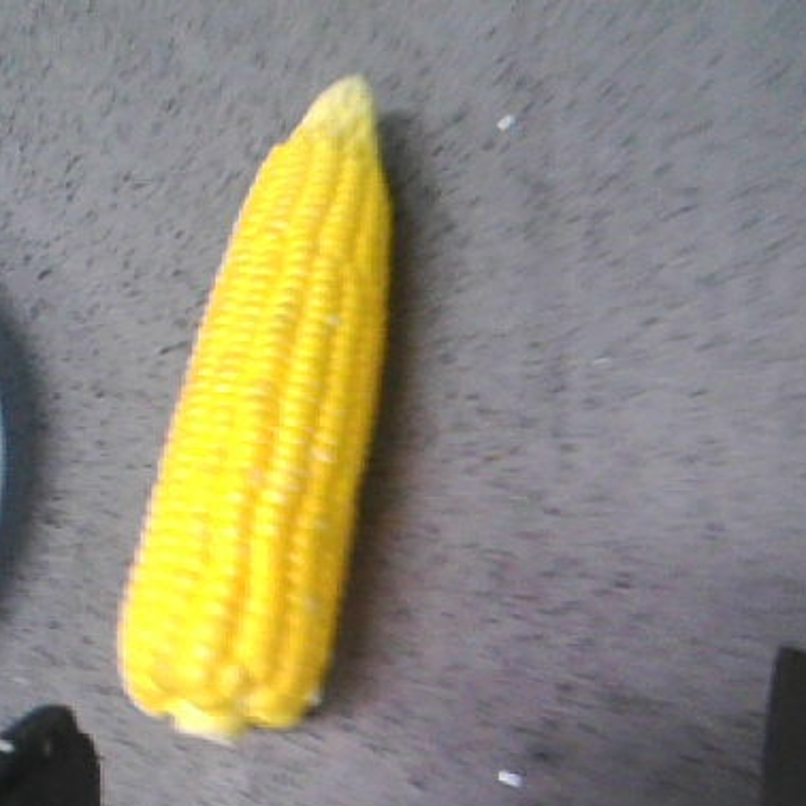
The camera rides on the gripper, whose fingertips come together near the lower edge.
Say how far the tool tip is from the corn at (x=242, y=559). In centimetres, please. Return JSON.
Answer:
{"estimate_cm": 12.2}
